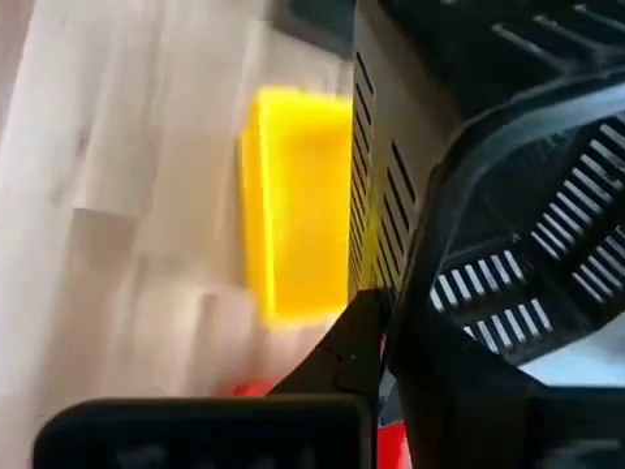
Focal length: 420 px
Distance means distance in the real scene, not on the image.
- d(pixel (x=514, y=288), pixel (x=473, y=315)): 2.5 cm
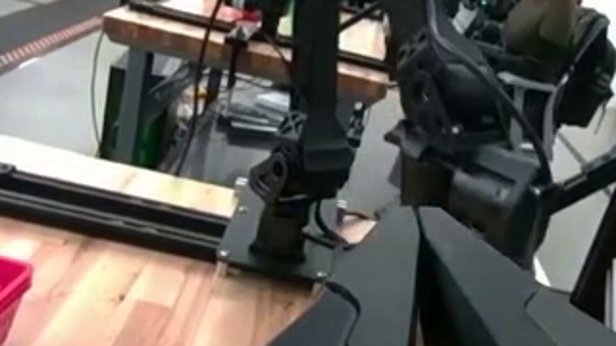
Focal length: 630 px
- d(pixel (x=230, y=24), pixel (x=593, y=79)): 183.0 cm
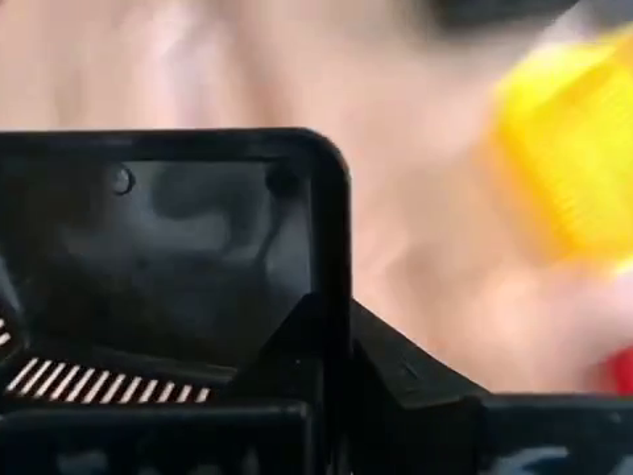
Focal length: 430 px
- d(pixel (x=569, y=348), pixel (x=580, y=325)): 2.1 cm
